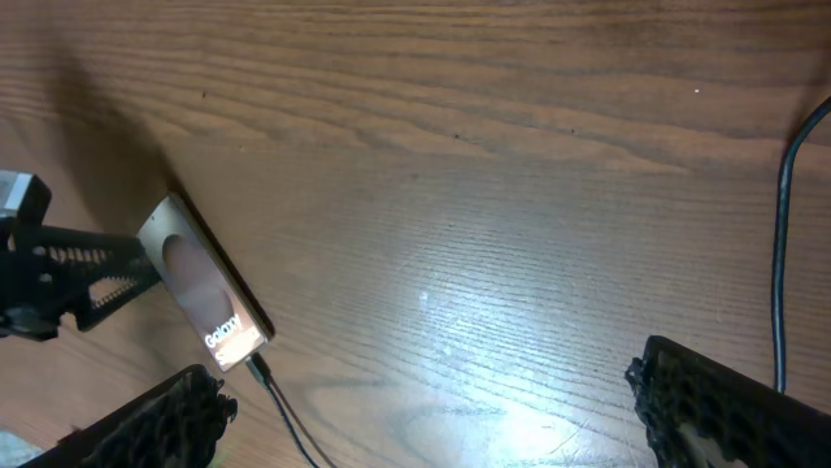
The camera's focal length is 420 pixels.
Operator: Forward distance along the gripper's axis, fingertips to the phone near (229, 324)?
A. 46.9 centimeters
B. 23.9 centimeters
C. 33.4 centimeters
Robot: B
Operator: how far left-right is the phone near (229, 324) relative to the hand
A. 16.7 centimeters left
B. 16.7 centimeters right
Robot: A
